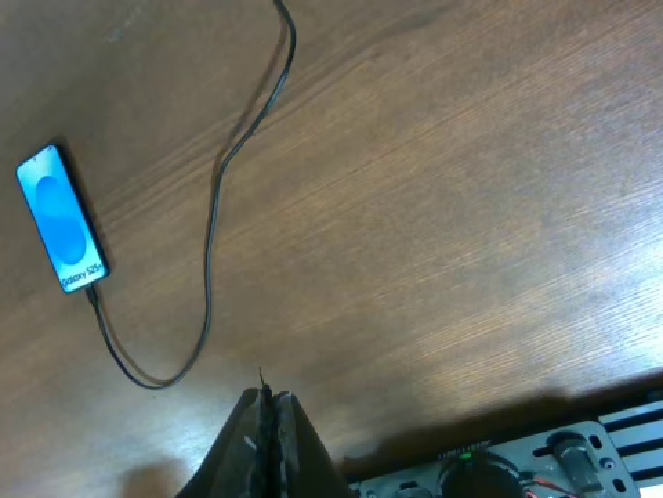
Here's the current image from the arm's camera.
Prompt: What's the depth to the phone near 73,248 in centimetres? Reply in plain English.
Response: The range from the camera to the phone near 73,248 is 50.1 centimetres.

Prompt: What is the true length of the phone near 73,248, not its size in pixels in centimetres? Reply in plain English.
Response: A ruler laid along the phone near 73,248 would read about 15.7 centimetres.

